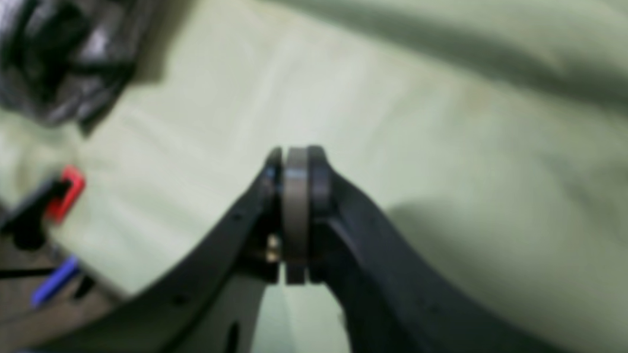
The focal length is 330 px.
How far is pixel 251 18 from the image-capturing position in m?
0.205

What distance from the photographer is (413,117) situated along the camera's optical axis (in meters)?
0.170

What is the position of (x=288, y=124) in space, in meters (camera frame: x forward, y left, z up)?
(0.186, 0.014, 0.029)

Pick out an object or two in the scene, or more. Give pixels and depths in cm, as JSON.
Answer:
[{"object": "red-and-black clamp", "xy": [50, 202], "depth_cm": 21.7}, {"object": "wrinkled cloth", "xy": [454, 152], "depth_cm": 16.3}, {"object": "T-shirt", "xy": [41, 45], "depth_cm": 21.0}]

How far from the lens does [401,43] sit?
0.564ft

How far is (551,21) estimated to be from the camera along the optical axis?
153mm

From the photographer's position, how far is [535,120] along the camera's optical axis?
152mm

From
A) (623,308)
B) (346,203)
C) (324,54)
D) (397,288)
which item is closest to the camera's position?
(397,288)

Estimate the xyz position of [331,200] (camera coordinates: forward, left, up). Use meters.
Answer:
(0.089, -0.005, -0.007)

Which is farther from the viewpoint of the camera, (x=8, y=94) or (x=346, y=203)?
(x=8, y=94)

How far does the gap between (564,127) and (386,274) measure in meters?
0.138

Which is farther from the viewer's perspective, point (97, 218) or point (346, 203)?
point (97, 218)

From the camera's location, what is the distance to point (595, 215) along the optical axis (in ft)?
0.486

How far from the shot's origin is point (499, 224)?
154mm

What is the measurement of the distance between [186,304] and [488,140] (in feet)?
0.501

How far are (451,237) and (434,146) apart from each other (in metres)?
0.045

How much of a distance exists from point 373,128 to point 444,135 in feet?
0.114

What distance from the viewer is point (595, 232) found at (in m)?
0.147
